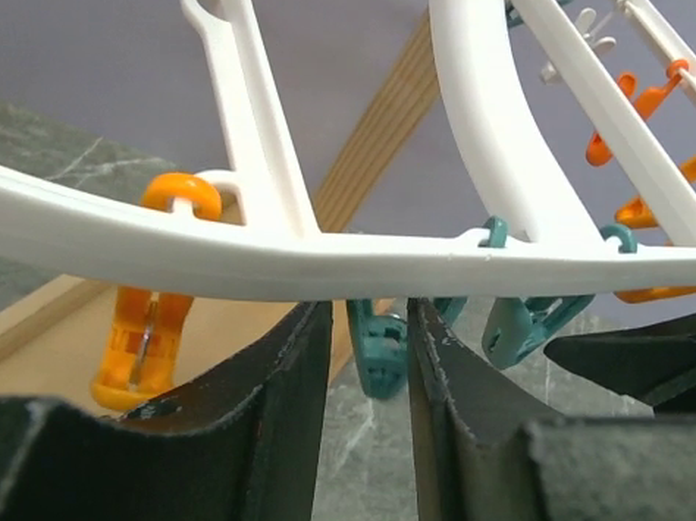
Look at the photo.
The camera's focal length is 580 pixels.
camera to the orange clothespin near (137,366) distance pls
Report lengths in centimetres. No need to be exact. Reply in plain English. 10 centimetres.
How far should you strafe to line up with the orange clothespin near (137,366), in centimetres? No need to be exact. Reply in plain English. My estimate is 4 centimetres to the left.
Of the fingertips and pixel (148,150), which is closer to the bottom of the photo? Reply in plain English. The fingertips are nearer the bottom of the photo than pixel (148,150).
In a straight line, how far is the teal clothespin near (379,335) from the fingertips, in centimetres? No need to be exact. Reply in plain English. I'd put it at 1 centimetre.
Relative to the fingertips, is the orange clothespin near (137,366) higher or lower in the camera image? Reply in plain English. In the camera image, the orange clothespin near (137,366) appears lower than the fingertips.
